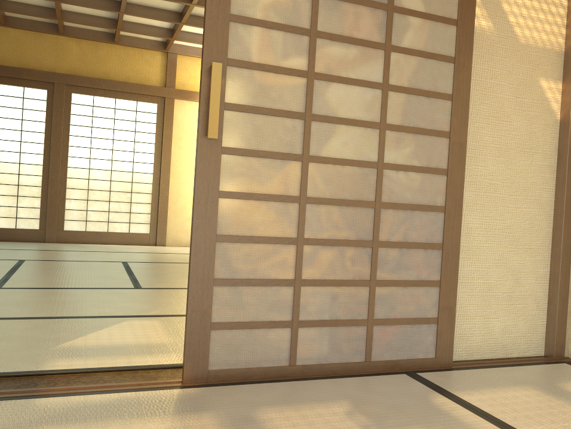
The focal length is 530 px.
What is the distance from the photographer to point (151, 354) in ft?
8.21

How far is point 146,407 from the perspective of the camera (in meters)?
1.88

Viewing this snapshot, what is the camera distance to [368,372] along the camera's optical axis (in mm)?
2429

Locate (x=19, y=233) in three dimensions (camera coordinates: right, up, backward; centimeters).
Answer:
(-367, -25, -733)

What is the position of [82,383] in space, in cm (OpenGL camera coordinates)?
(-80, -66, -210)

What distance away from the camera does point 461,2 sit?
2539mm

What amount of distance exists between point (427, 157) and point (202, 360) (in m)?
1.38

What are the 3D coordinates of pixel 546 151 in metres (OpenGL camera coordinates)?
(1.44, 0.35, -2.91)

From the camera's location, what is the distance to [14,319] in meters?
3.00

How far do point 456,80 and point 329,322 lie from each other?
130 centimetres

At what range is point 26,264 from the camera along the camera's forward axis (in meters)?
5.16

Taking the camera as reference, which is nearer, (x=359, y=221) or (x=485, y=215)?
(x=359, y=221)

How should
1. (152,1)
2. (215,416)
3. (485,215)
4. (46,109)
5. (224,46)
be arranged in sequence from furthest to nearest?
(46,109) → (152,1) → (485,215) → (224,46) → (215,416)

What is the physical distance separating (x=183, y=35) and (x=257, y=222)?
5.79m

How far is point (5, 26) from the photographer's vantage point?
712 cm

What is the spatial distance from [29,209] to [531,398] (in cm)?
696

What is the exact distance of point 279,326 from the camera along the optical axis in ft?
7.48

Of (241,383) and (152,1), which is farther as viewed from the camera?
(152,1)

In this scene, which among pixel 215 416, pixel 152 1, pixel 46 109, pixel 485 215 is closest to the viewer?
pixel 215 416

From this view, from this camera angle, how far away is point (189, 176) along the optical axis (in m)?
8.13

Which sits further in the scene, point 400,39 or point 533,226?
point 533,226

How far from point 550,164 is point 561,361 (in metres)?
1.06

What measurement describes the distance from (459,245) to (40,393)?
193cm
